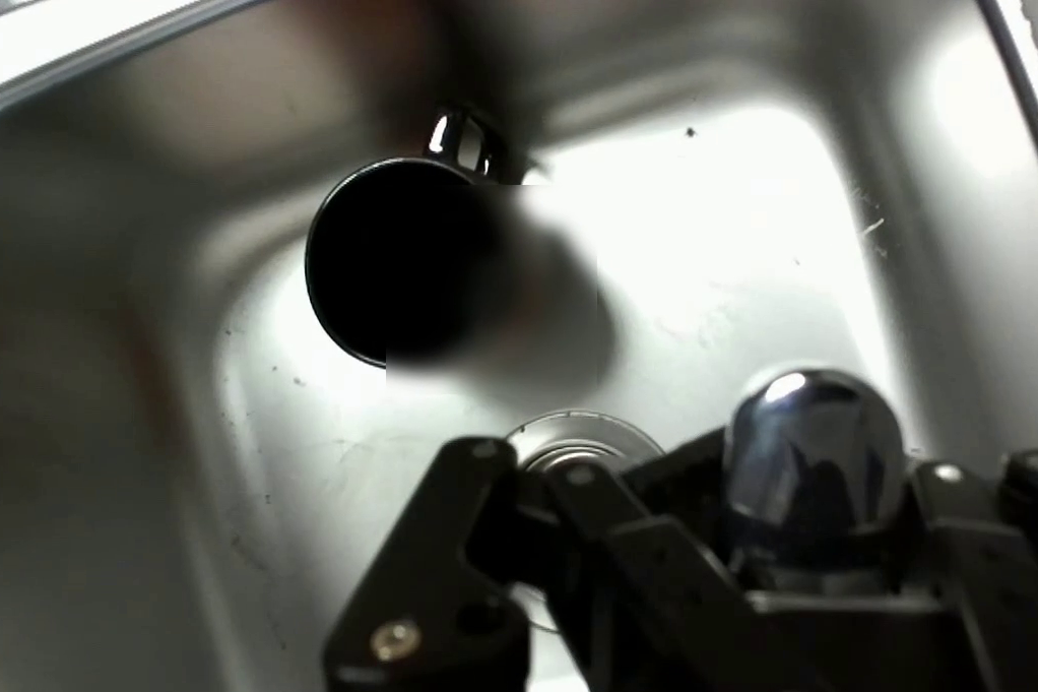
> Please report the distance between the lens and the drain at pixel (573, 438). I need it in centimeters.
40.2 centimeters
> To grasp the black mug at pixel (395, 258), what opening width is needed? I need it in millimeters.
70 millimeters
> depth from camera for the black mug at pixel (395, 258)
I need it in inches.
12.1 inches
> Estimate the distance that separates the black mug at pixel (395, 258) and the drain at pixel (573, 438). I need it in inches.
5.7 inches
